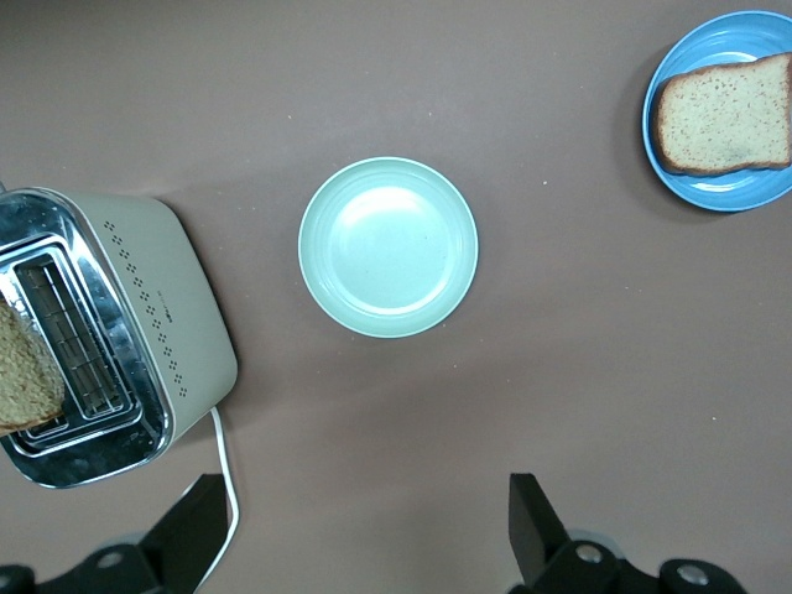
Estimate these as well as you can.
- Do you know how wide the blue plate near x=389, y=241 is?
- 19.8 cm
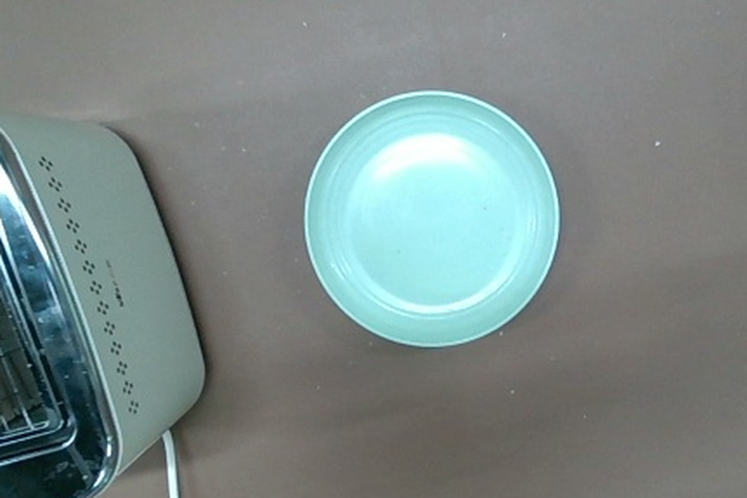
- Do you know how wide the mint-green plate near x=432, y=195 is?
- 19.8 cm
